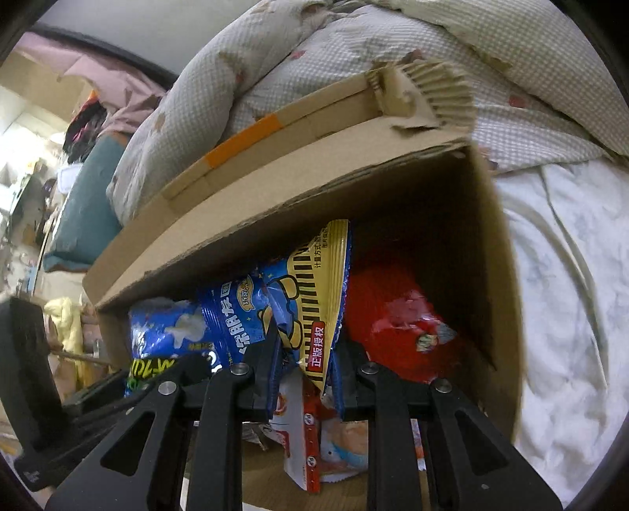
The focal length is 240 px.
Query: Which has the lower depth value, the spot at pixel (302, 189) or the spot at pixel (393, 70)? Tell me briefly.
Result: The spot at pixel (302, 189) is nearer.
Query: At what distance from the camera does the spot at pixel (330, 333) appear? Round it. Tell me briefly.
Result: It's roughly 4 inches from the lens.
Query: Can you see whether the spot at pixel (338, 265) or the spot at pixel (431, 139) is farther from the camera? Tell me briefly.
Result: Farther: the spot at pixel (338, 265)
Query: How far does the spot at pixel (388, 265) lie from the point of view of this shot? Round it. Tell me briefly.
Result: The depth is 5 inches.
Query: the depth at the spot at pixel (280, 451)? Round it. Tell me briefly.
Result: Roughly 7 inches from the viewpoint.
